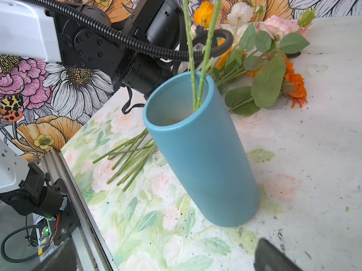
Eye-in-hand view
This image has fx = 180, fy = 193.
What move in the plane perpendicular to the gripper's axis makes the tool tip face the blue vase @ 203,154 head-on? right by 3.5 cm; up by 0.9 cm
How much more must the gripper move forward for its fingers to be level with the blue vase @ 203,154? 7.9 cm
